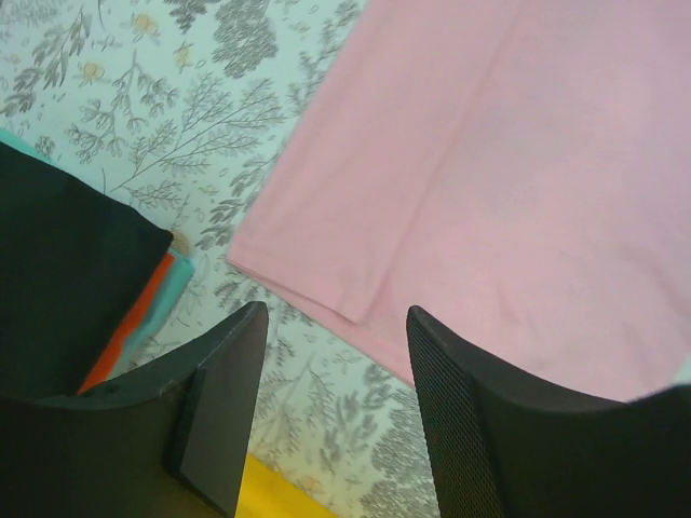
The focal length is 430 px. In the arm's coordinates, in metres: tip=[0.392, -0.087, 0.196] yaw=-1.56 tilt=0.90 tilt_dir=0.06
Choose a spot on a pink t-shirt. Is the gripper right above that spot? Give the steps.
Pink t-shirt: pixel (483, 169)
Going straight down, the gripper lands at: (350, 290)
Error right in the picture ≈ 0.101 m
Error up in the picture ≈ 0.092 m
Picture right, in the arm's axes = (cos(yaw), sin(yaw)) = (cos(-1.56), sin(-1.56)) = (0.011, -1.000)
Picture up, in the arm's axes = (-sin(yaw), cos(yaw)) = (1.000, 0.011)
Move = error right × picture right + error up × picture up = 0.101 × (0.011, -1.000) + 0.092 × (1.000, 0.011) = (0.093, -0.100) m
Target = tip + move = (0.392, -0.087) + (0.093, -0.100) = (0.485, -0.187) m
Distance to move = √(0.093² + (-0.100)²) = 0.137 m
Lined up (within 0.02 m)? 0.137 ≥ 0.02, so no
